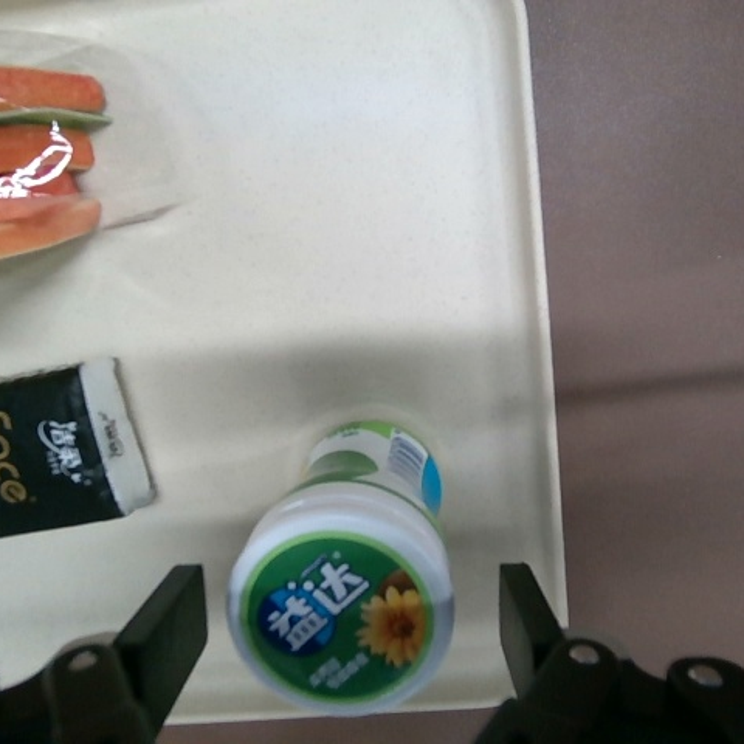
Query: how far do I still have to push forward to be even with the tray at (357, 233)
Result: roughly 5.9 centimeters
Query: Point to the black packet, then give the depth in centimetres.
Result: (24, 451), 19.4 centimeters
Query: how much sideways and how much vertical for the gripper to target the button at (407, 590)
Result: No button in view, so I can't say.
